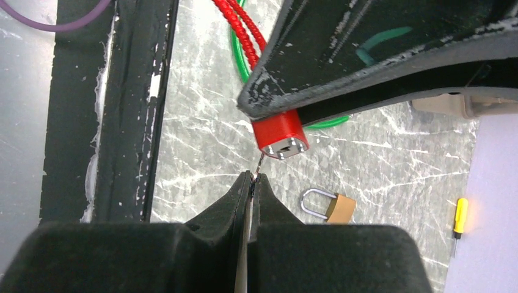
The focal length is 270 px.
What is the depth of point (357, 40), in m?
0.09
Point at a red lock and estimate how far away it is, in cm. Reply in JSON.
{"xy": [281, 140], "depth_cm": 10.7}
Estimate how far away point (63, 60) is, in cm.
30.9
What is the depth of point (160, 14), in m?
0.35
